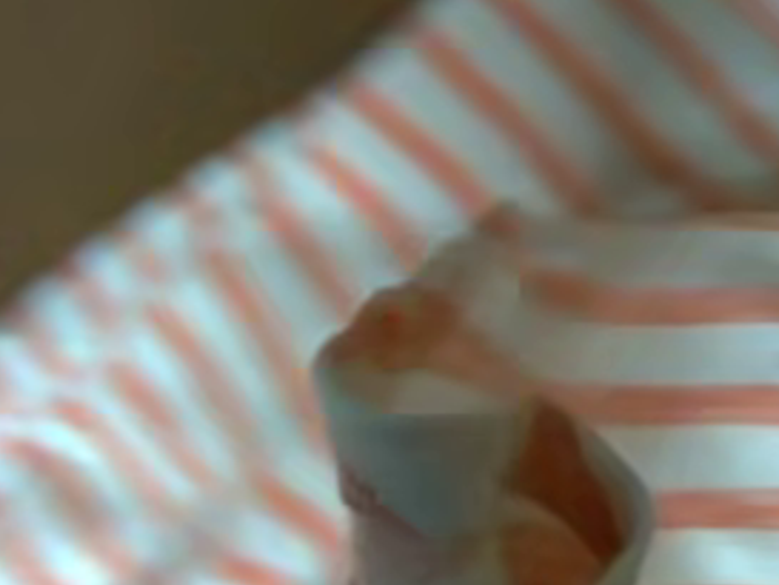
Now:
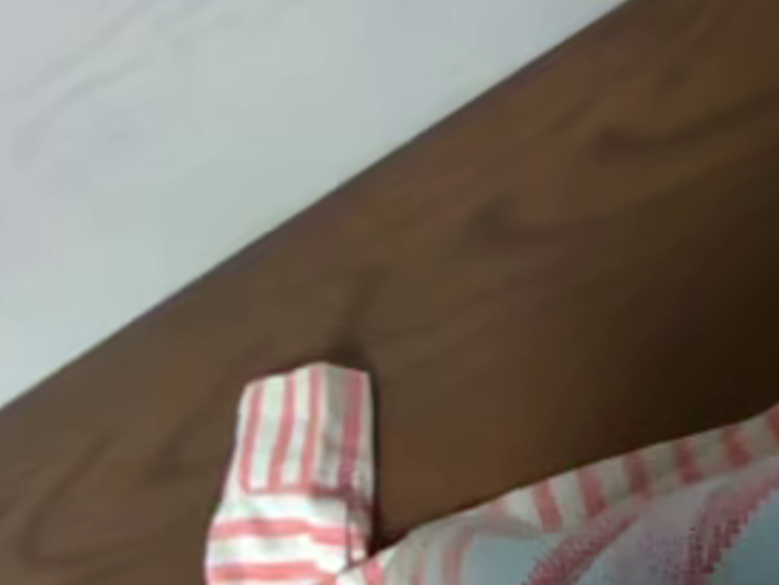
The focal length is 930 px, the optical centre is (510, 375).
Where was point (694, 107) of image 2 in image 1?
out of view
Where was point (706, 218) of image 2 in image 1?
out of view
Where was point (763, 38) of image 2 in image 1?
out of view
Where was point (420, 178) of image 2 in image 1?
out of view
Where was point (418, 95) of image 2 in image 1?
out of view
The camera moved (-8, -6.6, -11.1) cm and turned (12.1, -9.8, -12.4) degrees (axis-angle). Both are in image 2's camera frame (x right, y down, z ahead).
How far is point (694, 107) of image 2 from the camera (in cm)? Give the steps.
Same point in image 1: out of view, so can't triangulate
Depth: about 44.6 cm
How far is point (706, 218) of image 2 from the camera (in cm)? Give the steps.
Same point in image 1: out of view, so can't triangulate
Depth: about 42.5 cm
